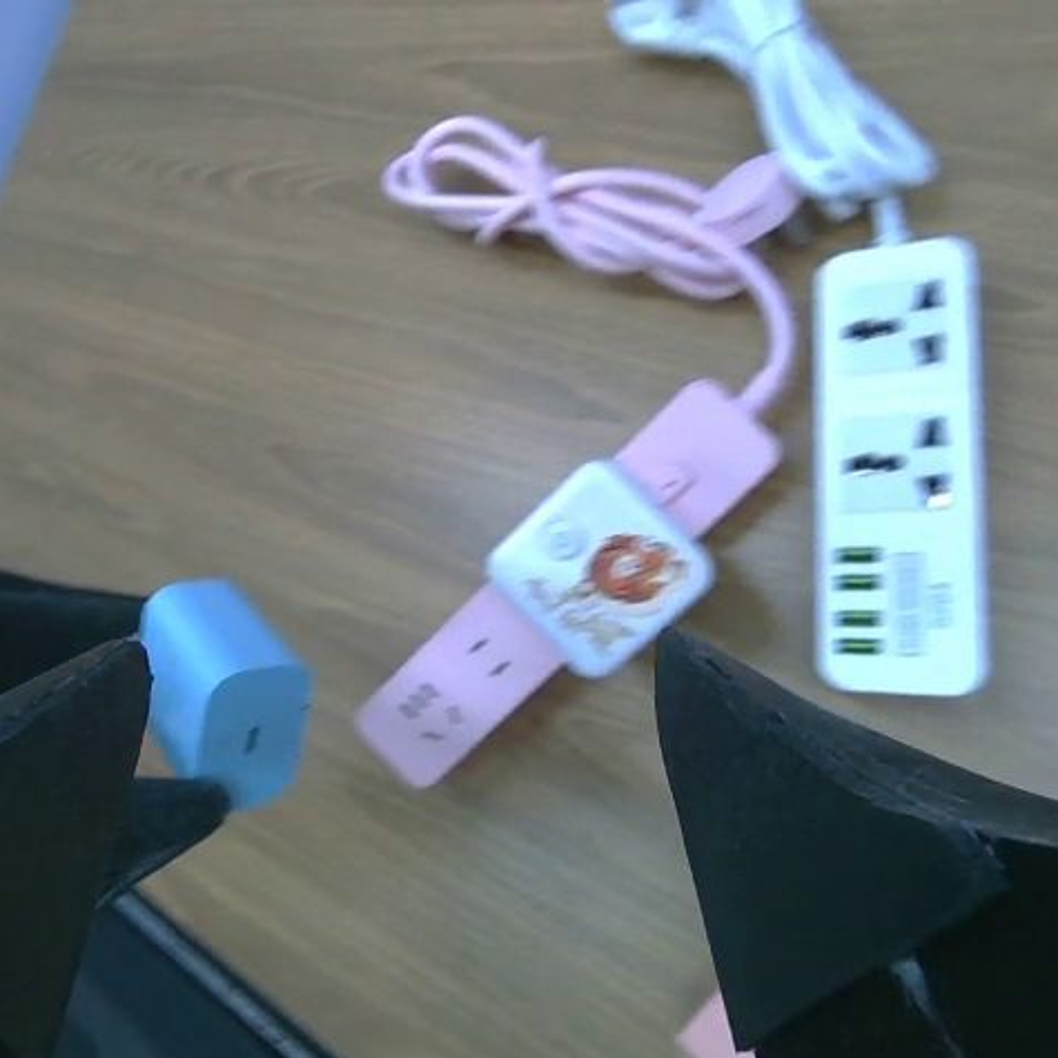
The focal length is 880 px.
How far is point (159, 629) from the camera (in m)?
0.213
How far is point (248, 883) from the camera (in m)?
0.430
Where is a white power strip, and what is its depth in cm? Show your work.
Location: (903, 606)
Endpoints: (898, 244), (902, 694)
Size in the image = sqrt((902 - 898)^2 + (694 - 244)^2) = 450 px
Actual size ≈ 15.7 cm
Distance = focal length * actual size / size in the image = 880 * 15.7 / 450 = 30.7 cm
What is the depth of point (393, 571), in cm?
42.2
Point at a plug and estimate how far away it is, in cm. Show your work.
Location: (230, 700)
Endpoints: (217, 579), (241, 807)
Size in the image = sqrt((241 - 217)^2 + (807 - 579)^2) = 229 px
Actual size ≈ 5.6 cm
Distance = focal length * actual size / size in the image = 880 * 5.6 / 229 = 21.5 cm
